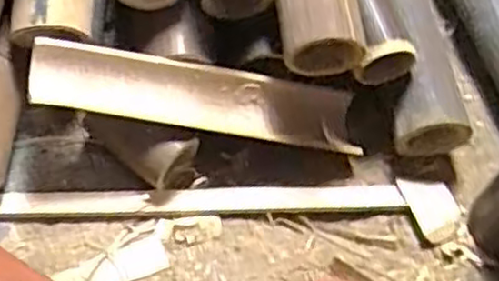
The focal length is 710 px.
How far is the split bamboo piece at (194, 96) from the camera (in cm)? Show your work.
Edge pixels: (28, 69), (346, 119)
Real span ≈ 28.5 cm
Apparent span = √((346 - 28)² + (119 - 69)²) = 322 px
Distance = focal length · real span / apparent span = 710 · 28.5 / 322 = 62.8 cm
